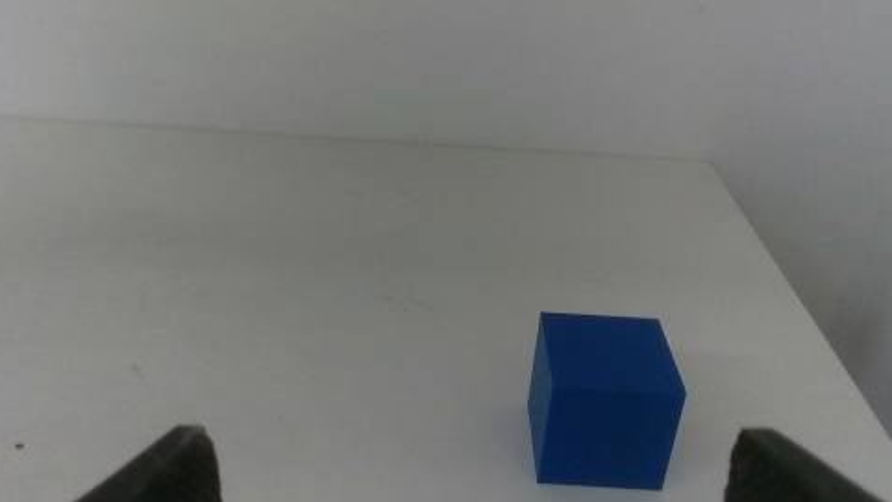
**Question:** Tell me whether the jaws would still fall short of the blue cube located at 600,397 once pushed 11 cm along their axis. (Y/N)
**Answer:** Y

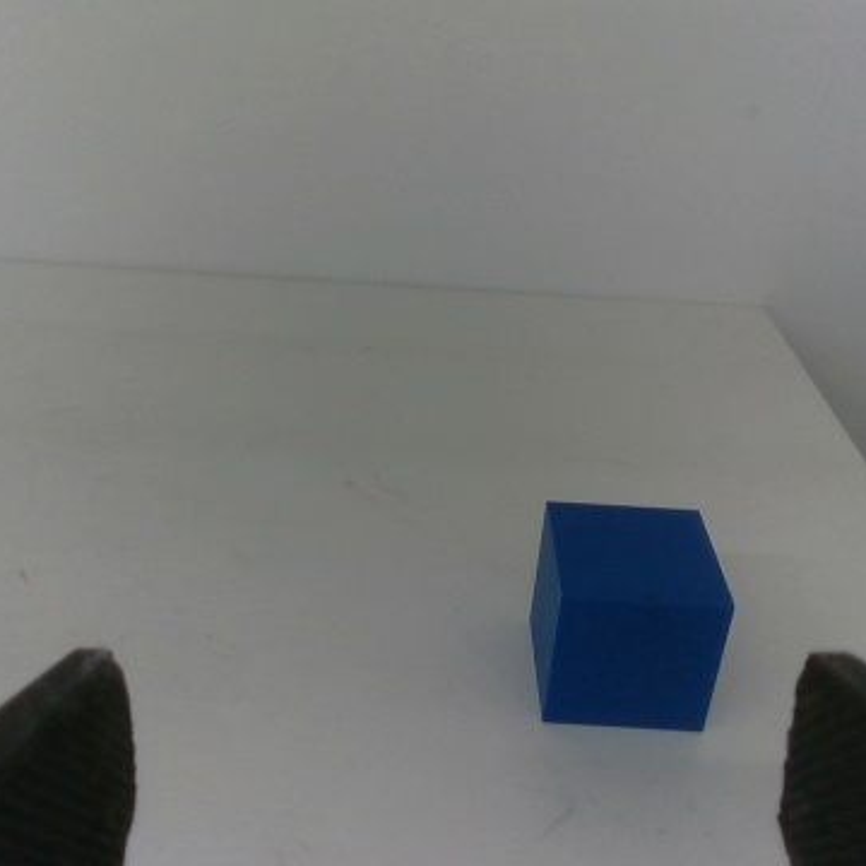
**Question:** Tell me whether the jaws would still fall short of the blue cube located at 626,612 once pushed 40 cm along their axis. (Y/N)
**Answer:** N

